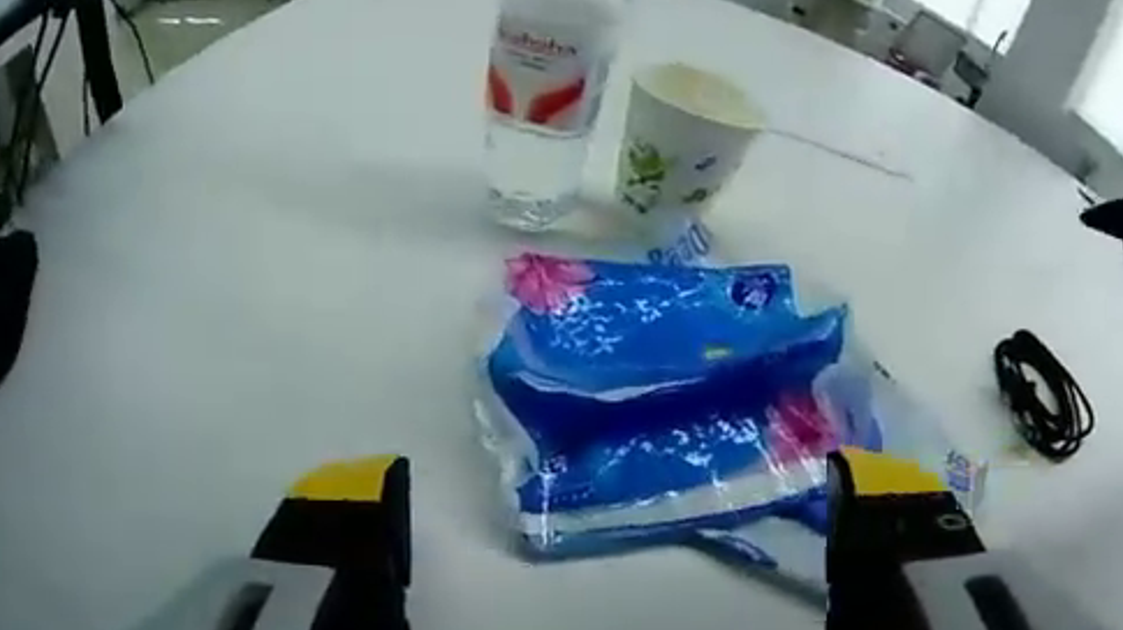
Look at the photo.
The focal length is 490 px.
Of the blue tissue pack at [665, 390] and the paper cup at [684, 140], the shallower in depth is the blue tissue pack.
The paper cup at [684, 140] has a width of 60 millimetres.
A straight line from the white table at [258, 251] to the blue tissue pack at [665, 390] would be 202 millimetres long.
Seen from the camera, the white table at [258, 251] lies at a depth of 193 millimetres.
